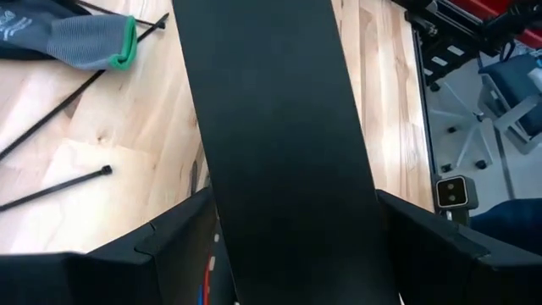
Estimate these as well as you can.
Compare the depth of the grey glove located at (85, 38) and pixel (511, 76). Which is farther?

pixel (511, 76)

closer to camera: pixel (277, 191) or pixel (101, 58)?

pixel (277, 191)

What's the distance between the grey glove located at (85, 38) and pixel (396, 91)? Give it in inches. Digits only.

18.4

Does the gap between the lens and pixel (443, 241) exceed 1.4 inches? Write 1 for yes and 0 for no.

1

